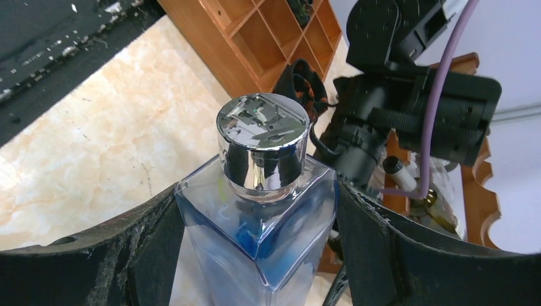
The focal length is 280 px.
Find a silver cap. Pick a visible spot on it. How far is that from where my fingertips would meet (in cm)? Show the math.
Where the fingertips would meet: at (263, 193), depth ~ 14.9 cm
Silver cap: at (261, 120), depth ~ 10.2 cm
Forward = object depth - fingertip depth = 10.2 - 14.9 = -4.7 cm
Right of the fingertips ~ 0.1 cm
Down from the fingertips ~ -3.3 cm
Total distance = sqrt(forward**2 + right**2 + down**2) = sqrt((-4.7)**2 + 0.1**2 + (-3.3)**2) = 5.7 cm
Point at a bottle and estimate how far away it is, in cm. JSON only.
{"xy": [256, 199], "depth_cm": 11.5}
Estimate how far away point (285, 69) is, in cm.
36.7
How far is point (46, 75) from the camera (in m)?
0.215
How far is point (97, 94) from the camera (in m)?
0.241
